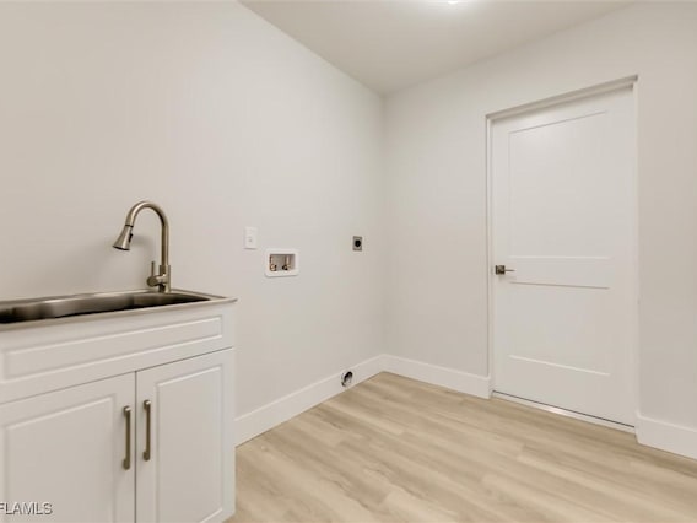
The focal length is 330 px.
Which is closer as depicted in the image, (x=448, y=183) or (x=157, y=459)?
(x=157, y=459)

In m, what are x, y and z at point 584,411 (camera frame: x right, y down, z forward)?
(1.51, 0.96, 2.05)

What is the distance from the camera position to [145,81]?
1542 mm

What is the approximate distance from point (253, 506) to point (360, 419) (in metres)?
0.85

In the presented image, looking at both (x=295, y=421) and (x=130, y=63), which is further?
(x=295, y=421)

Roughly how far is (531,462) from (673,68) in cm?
217

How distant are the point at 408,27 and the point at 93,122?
179 cm

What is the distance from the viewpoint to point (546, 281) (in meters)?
2.18

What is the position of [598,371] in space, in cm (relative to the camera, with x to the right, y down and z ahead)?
(156, 69, 200)

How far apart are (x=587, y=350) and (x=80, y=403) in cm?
252

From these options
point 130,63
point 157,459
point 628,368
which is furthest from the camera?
point 628,368

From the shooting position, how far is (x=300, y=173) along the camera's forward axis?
2.23 metres

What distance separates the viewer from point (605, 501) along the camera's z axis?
4.43ft

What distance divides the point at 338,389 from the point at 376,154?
198 cm

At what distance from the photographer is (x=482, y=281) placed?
2.40m

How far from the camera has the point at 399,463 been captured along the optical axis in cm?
164

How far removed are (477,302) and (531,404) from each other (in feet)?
2.54

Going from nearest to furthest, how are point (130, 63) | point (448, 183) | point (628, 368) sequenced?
point (130, 63), point (628, 368), point (448, 183)

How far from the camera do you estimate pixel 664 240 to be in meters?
1.70

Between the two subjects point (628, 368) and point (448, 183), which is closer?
point (628, 368)

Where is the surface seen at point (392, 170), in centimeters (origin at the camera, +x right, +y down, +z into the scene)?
(39, -81, 291)

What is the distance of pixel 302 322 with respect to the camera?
2.26 metres

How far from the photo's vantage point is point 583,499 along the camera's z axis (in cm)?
137
